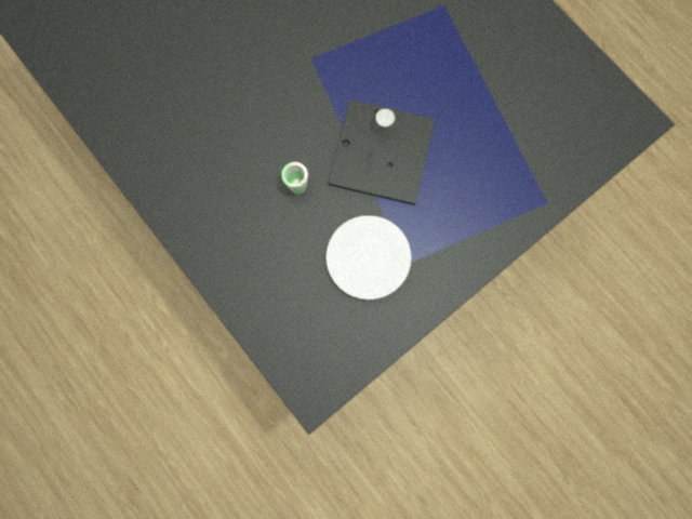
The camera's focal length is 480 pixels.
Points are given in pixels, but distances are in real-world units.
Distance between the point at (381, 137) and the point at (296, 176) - 18.8 cm
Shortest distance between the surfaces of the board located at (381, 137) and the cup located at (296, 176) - 4.2 cm
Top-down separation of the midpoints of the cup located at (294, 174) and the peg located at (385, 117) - 20.8 cm
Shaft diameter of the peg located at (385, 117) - 3.6 cm
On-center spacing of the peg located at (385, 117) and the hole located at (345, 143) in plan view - 8.3 cm
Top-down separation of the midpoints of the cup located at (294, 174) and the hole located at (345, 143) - 12.8 cm
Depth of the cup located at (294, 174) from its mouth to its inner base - 6.1 cm
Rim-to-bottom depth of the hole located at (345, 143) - 1.1 cm
